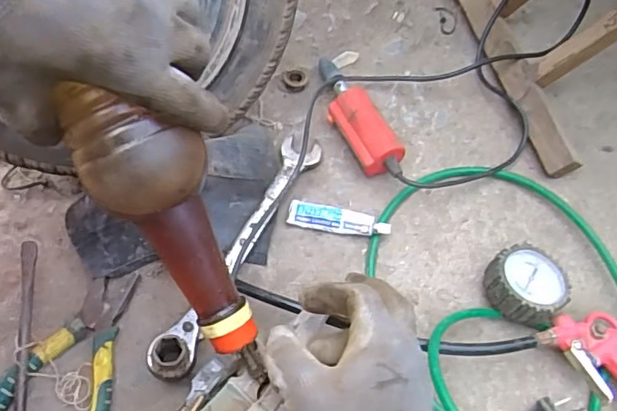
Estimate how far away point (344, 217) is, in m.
0.528
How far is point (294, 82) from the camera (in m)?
0.583
